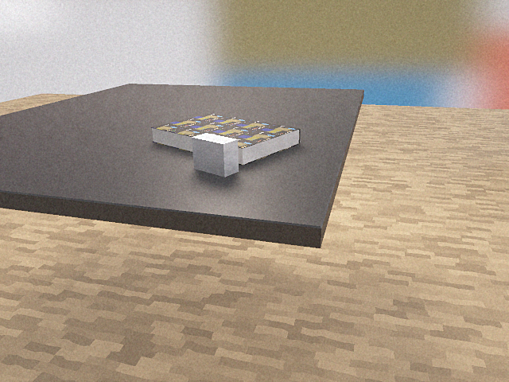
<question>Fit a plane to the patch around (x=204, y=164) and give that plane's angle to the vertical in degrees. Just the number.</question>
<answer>0</answer>
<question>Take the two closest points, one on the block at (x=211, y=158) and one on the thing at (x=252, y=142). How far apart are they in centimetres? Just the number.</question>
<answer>2.7</answer>
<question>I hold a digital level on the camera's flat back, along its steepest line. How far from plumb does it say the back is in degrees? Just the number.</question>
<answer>22</answer>
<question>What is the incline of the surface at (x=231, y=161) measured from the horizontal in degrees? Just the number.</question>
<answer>90</answer>
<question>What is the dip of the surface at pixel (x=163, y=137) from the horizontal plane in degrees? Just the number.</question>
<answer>90</answer>
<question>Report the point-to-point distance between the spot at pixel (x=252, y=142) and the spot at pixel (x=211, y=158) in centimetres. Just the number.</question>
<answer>9.5</answer>
